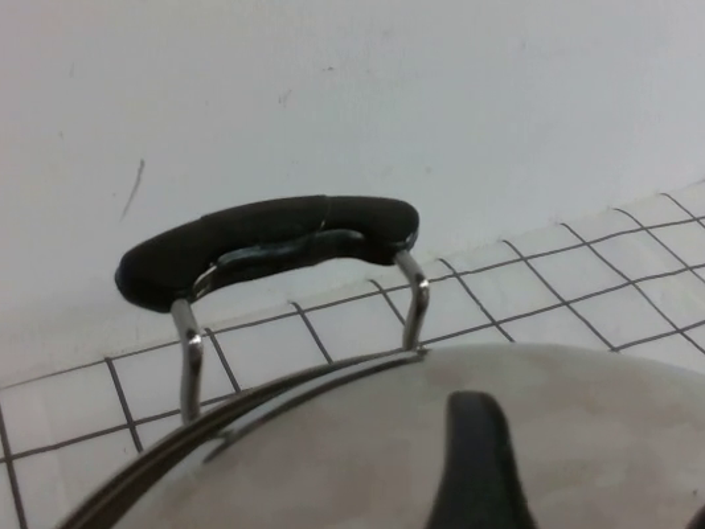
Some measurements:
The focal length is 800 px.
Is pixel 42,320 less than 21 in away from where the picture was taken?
Yes.

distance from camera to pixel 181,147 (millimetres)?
355

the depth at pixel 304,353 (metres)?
0.427

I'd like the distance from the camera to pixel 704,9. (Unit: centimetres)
45.7

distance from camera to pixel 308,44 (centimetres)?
34.6

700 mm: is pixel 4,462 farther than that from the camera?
No.

